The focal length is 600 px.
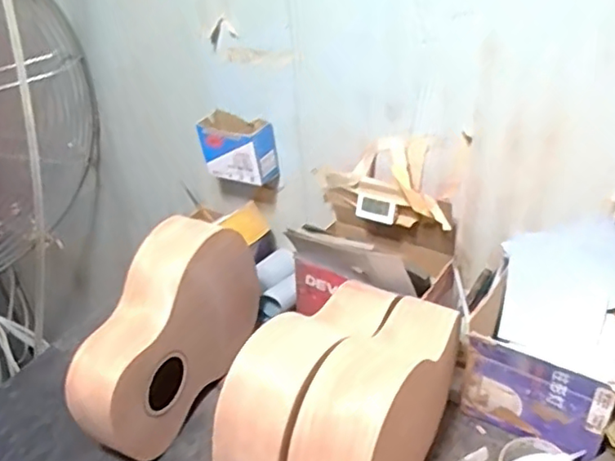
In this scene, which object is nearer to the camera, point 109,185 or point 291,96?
point 291,96

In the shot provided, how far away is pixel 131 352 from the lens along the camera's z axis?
0.663m

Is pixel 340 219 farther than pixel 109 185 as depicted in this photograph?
No

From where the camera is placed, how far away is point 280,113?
34.97 inches

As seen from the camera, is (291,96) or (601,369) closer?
(601,369)

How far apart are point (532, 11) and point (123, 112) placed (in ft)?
2.336

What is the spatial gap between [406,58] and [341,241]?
0.234m

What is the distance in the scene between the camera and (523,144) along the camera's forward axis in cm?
70.5

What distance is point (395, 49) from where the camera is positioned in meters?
0.726

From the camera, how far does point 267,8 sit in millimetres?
830

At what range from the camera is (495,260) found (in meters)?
0.802

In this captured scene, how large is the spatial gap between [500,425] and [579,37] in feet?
1.512

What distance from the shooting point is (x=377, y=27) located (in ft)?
2.374

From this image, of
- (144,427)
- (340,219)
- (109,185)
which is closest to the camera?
(144,427)

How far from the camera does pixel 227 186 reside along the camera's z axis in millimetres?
973

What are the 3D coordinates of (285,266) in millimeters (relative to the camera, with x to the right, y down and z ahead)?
(-37, 61, 1017)

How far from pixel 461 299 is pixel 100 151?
705mm

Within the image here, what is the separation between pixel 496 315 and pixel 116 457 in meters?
0.526

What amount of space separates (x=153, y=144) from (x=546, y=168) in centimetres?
71.4

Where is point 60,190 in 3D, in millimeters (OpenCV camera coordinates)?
(-467, -76, 1145)

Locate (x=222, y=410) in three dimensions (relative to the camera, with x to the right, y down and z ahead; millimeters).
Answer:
(-80, 170, 566)

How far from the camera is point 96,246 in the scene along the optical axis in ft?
4.646

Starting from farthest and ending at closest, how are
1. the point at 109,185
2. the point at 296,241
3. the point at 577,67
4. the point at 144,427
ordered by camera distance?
the point at 109,185 > the point at 296,241 > the point at 144,427 > the point at 577,67
